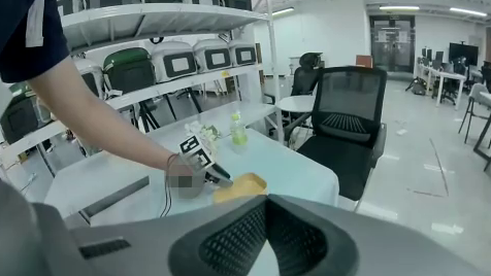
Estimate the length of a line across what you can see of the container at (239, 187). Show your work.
True size ≈ 17.1 cm
Edges: (213, 192), (265, 181)
Apparent size = √((265 - 213)² + (192 - 181)²) = 53 px
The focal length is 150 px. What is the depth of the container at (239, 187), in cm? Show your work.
Depth = focal length × true size / apparent size = 150 × 17.1 / 53 = 48.4 cm
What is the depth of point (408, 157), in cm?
134.0
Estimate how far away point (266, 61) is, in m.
4.98
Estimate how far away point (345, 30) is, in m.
3.78
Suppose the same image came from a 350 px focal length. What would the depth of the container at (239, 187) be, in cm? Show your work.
Depth = focal length × true size / apparent size = 350 × 17.1 / 53 = 112.9 cm
